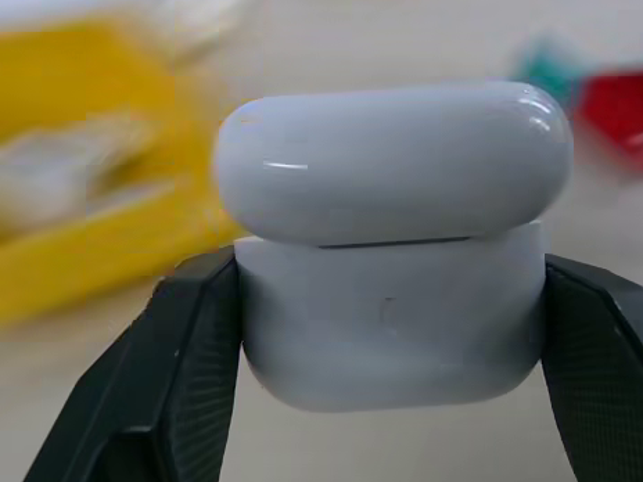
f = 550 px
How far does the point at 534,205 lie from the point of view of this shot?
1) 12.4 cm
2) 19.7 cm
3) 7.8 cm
3
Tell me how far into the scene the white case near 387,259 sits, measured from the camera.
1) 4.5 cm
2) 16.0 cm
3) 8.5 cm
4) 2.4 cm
3
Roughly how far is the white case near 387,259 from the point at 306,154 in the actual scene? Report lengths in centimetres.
2.1 cm.
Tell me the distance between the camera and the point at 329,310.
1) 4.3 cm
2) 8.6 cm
2
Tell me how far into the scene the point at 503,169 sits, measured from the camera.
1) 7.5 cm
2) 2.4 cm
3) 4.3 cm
1
